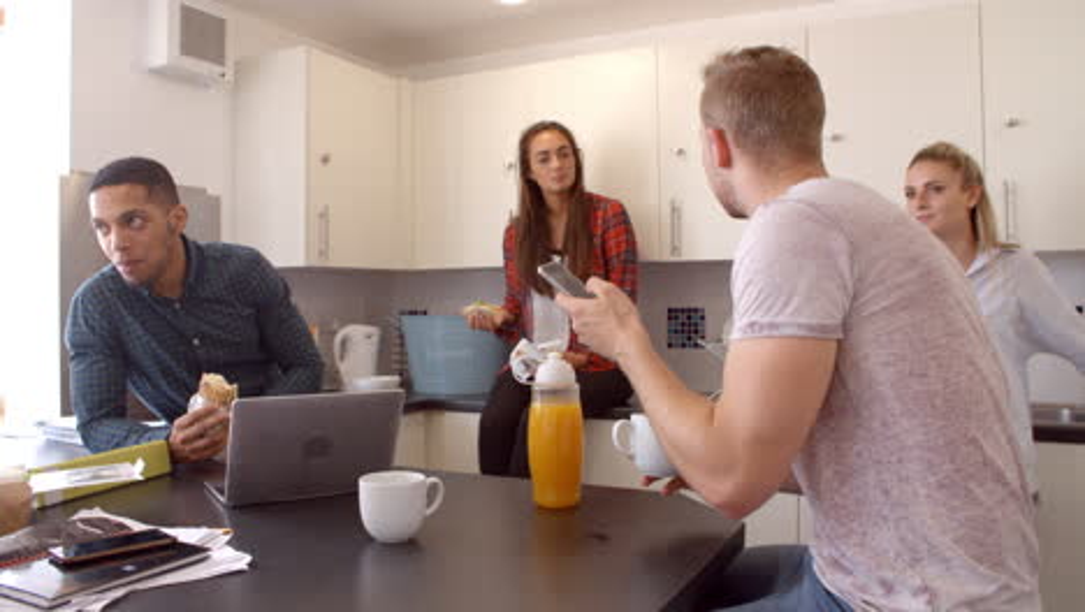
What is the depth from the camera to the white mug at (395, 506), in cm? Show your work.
Opposite edges: (357, 498), (443, 498)
Real size across the view ≈ 10.4 cm
Size in pixels = 443 − 357 = 86 px
Focal length ≈ 790 px
Depth = focal length × real size ÷ size in pixels = 790 × 10.4 ÷ 86 = 95.5 cm
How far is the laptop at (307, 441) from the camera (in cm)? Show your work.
Opposite edges: (210, 489), (405, 394)
Real size across the view ≈ 31.8 cm
Size in pixels = √((405 − 210)² + (489 − 394)²) = 217 px
Depth = focal length × real size ÷ size in pixels = 790 × 31.8 ÷ 217 = 115.8 cm
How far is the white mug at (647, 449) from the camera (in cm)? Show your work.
Opposite edges: (631, 413), (666, 478)
Real size across the view ≈ 10.5 cm
Size in pixels = √((666 − 631)² + (478 − 413)²) = 74 px
Depth = focal length × real size ÷ size in pixels = 790 × 10.5 ÷ 74 = 112.1 cm
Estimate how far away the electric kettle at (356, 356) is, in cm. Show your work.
Opposite edges: (347, 324), (347, 388)
Real size across the view ≈ 25.4 cm
Size in pixels = 388 − 324 = 64 px
Depth = focal length × real size ÷ size in pixels = 790 × 25.4 ÷ 64 = 313.5 cm
